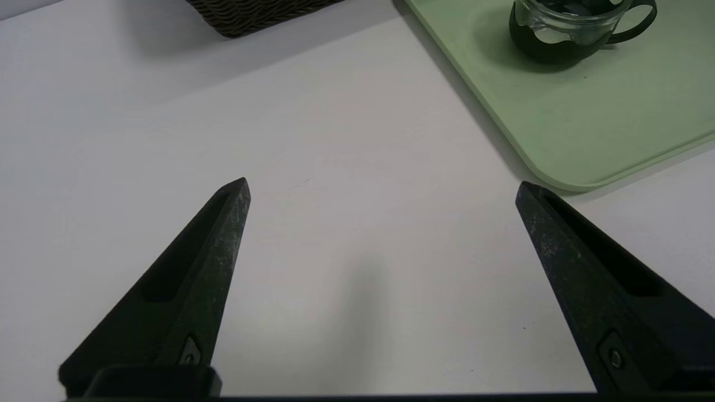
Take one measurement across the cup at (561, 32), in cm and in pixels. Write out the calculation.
Real span ≈ 9.5 cm
Edges: (510, 32), (643, 32)
Apparent span = 643 − 510 = 133 px
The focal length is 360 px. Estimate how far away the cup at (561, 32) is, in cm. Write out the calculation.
Depth = focal length × real span / apparent span = 360 × 9.5 / 133 = 25.7 cm
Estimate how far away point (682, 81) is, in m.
0.264
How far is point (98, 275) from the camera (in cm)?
24.8
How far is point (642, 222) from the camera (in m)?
0.224
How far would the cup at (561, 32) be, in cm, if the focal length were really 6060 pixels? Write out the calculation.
Depth = focal length × real span / apparent span = 6060 × 9.5 / 133 = 432.9 cm
